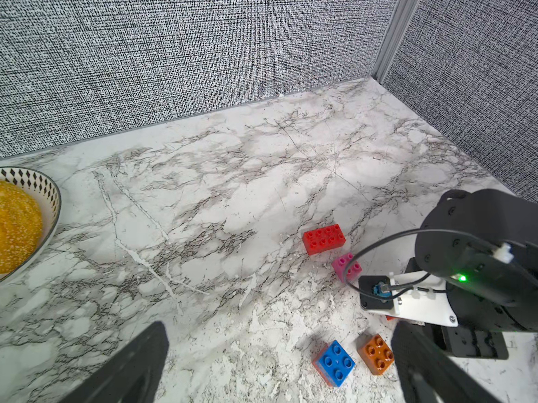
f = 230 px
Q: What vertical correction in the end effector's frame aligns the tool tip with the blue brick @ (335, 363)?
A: 18.3 centimetres down.
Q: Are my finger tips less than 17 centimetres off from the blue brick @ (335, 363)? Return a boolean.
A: False
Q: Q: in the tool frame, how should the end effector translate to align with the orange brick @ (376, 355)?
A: 12.4 centimetres right, then 19.8 centimetres down.
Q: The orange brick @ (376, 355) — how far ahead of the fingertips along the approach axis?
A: 11.0 centimetres.
